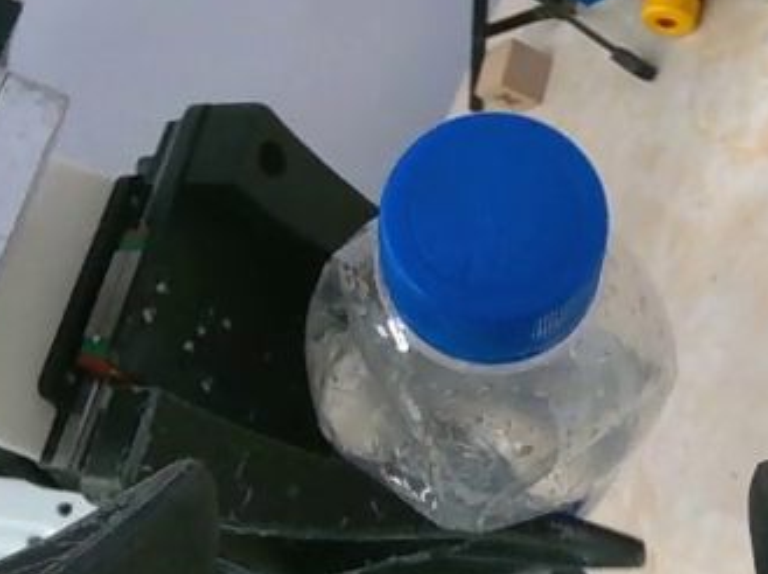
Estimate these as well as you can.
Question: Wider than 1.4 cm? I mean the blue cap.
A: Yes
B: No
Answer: A

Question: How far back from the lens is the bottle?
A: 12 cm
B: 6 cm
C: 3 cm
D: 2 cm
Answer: A

